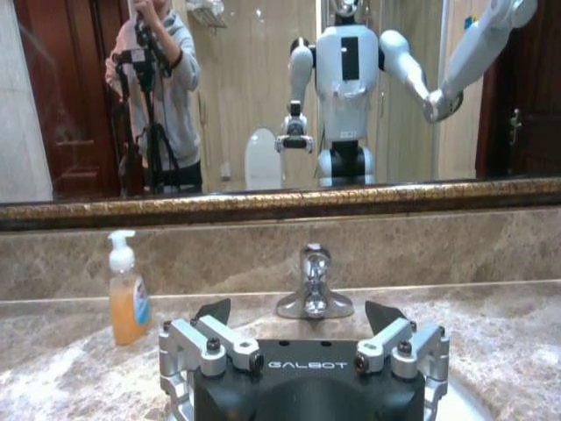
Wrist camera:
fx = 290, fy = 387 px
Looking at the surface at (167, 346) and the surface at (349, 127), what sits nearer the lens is the surface at (167, 346).
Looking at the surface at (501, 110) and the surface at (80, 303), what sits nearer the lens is the surface at (80, 303).
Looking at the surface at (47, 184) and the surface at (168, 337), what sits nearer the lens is the surface at (168, 337).
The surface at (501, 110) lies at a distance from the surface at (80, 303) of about 1.899 meters.
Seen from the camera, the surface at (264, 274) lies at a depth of 0.609 meters.
